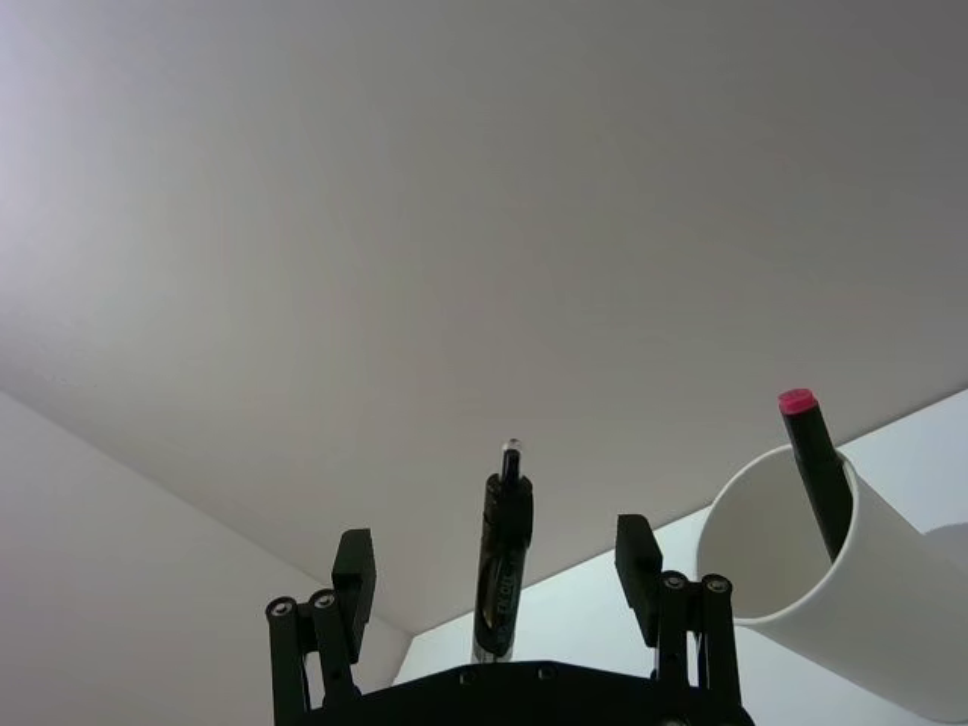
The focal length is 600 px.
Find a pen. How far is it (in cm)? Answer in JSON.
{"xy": [502, 561], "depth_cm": 15.4}
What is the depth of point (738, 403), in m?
0.41
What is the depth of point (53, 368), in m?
0.71
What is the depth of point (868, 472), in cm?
37.7
